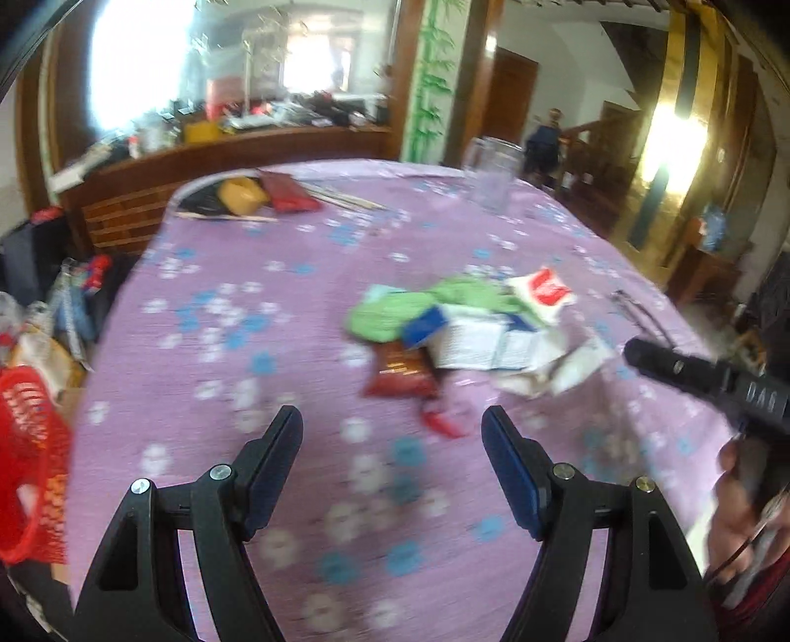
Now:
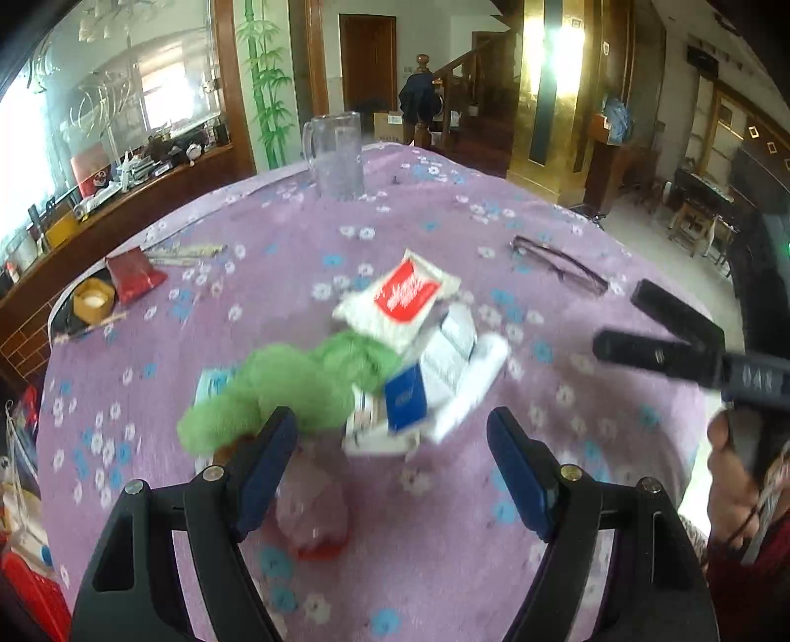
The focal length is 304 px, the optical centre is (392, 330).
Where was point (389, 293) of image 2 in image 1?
[539, 286]
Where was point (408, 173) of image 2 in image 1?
[540, 213]
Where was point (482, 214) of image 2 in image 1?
[593, 266]
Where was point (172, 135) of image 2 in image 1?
[333, 96]
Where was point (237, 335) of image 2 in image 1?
[401, 273]
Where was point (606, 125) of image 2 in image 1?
[702, 230]
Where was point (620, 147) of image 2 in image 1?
[709, 257]
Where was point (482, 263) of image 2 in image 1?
[590, 300]
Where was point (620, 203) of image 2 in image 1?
[692, 311]
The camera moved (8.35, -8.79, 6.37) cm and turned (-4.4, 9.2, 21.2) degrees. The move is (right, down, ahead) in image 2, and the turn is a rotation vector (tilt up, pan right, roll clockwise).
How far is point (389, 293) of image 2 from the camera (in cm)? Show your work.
Match in image 1: (539, 286)
Lens distortion: too large to triangulate
Depth ≈ 25.9 cm
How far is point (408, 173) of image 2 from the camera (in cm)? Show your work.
Match in image 1: (540, 213)
Lens distortion: too large to triangulate
Depth ≈ 55.2 cm
